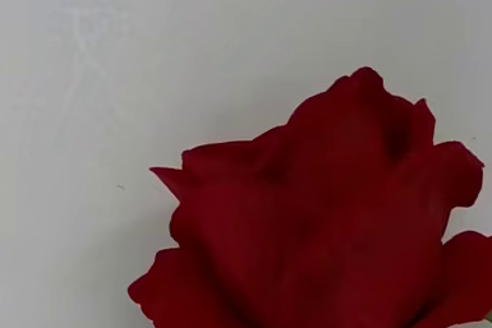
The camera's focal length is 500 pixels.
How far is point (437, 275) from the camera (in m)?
0.118
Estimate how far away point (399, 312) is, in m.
0.109
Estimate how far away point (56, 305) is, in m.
0.156
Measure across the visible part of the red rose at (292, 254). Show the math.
True span ≈ 8.1 cm
Endpoints: (153, 321), (481, 165)
Span in the image = √((481 - 153)² + (321 - 165)²) = 363 px
